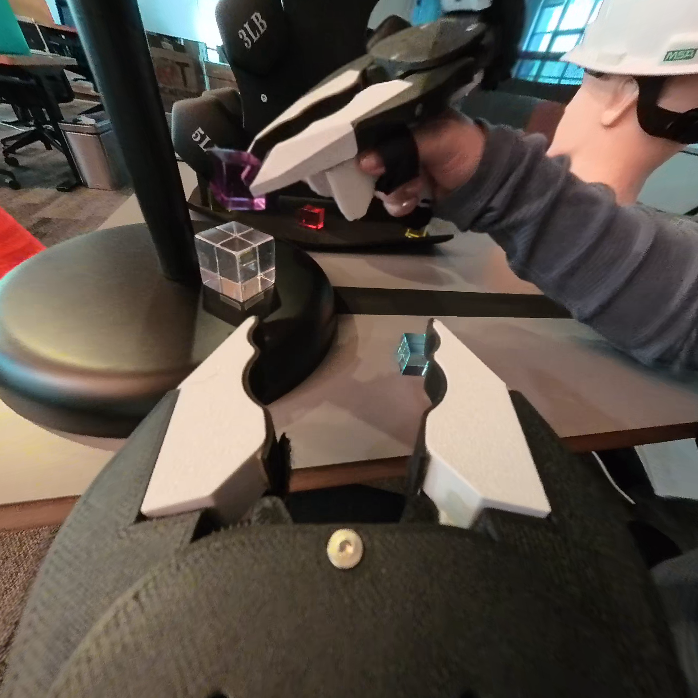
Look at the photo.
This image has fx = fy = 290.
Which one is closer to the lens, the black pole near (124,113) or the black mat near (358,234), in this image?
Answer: The black pole.
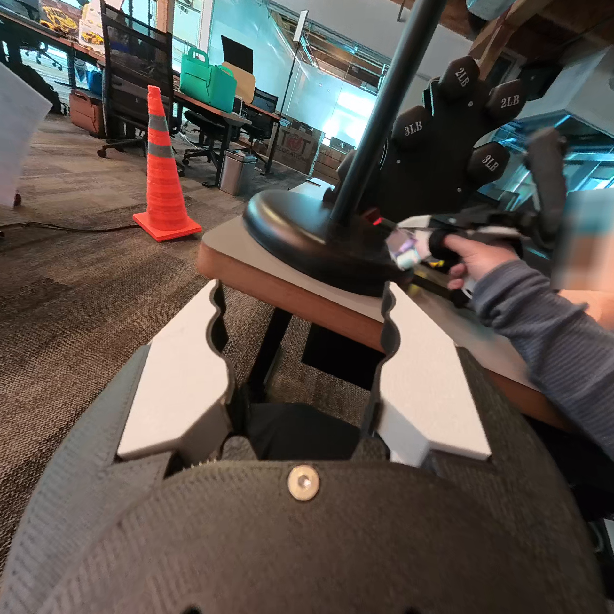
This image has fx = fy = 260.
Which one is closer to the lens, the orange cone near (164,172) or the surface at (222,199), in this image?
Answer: The orange cone near (164,172).
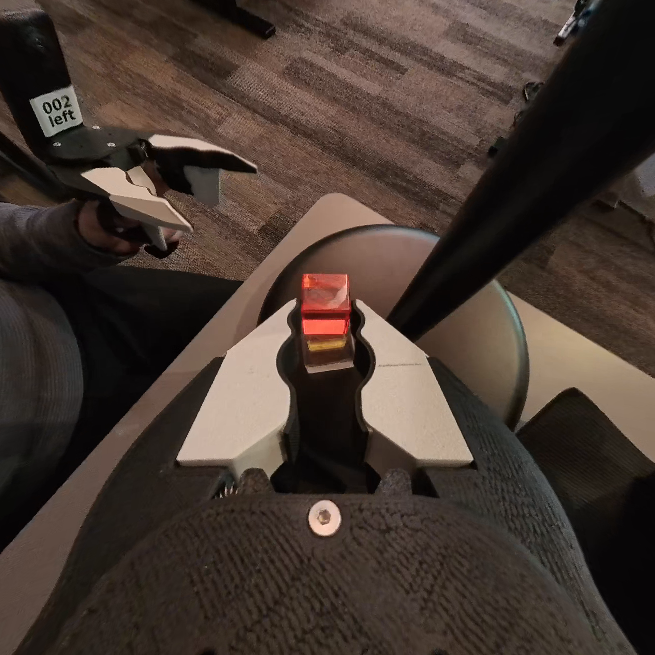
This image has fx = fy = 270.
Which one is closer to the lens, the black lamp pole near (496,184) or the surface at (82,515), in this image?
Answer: The black lamp pole near (496,184).
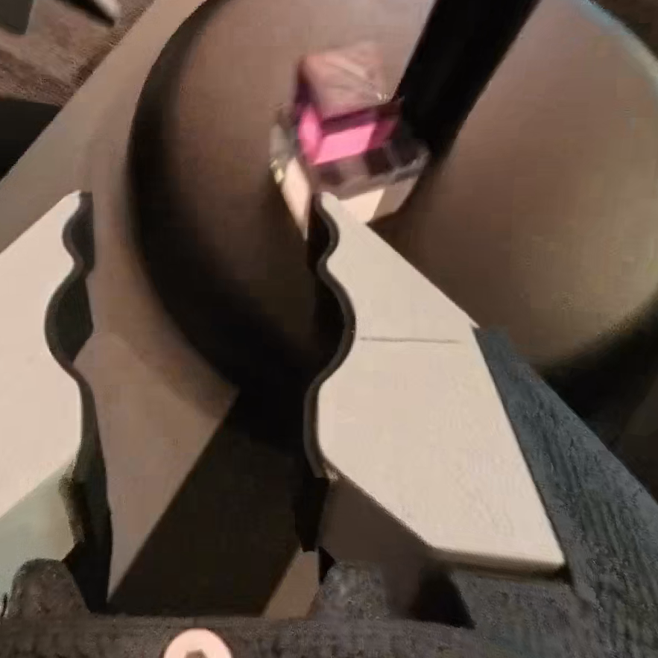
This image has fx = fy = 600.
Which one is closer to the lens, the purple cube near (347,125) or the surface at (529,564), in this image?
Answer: The surface at (529,564).
